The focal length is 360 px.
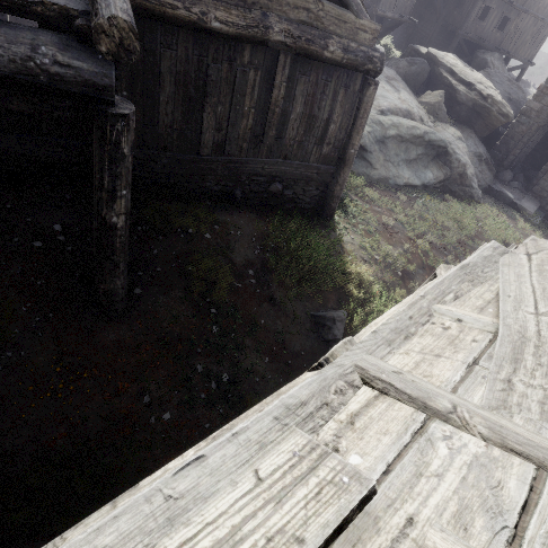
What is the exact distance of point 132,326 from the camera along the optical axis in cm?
608

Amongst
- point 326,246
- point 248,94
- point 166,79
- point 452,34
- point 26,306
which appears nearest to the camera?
point 26,306

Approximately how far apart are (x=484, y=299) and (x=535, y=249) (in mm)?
708

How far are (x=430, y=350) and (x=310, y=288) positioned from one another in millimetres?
5548

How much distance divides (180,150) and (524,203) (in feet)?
60.2

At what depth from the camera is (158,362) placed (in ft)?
19.5

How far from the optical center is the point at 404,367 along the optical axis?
203 cm

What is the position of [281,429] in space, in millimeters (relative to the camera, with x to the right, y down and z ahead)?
(39, 696, 1651)

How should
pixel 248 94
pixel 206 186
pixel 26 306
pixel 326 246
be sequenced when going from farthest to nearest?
pixel 326 246
pixel 206 186
pixel 248 94
pixel 26 306

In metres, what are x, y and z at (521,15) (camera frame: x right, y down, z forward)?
(18.94, -19.81, 25.41)

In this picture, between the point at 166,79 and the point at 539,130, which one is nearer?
the point at 166,79

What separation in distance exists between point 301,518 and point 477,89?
22.3 meters

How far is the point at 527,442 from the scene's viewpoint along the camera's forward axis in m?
1.43

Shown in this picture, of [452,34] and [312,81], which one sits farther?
[452,34]

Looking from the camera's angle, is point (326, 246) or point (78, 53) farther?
point (326, 246)

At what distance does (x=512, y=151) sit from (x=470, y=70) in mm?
5478

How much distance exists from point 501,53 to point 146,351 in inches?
1385

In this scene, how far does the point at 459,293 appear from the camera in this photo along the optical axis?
2736mm

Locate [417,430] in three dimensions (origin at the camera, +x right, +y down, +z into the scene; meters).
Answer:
(0.66, 0.71, 1.61)

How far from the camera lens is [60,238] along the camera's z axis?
6.05 metres

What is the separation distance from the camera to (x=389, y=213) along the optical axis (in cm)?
1130

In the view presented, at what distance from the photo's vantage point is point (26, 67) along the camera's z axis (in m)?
3.49

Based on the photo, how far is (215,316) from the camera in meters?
6.78
